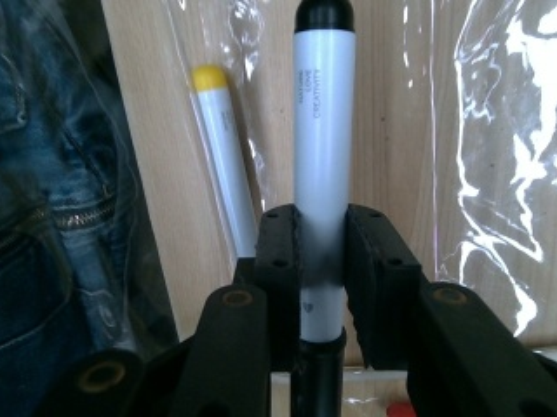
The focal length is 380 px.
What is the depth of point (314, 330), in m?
0.105
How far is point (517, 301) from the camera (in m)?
0.180
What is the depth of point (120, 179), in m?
0.212
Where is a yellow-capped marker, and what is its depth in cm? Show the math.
Pixel: (220, 157)
Edges: (212, 164), (243, 158)
Span in pixels = sqrt((243 - 212)^2 + (164 - 158)^2) = 32 px
Actual span ≈ 1.4 cm
Depth = focal length * actual span / span in pixels = 380 * 1.4 / 32 = 16.6 cm
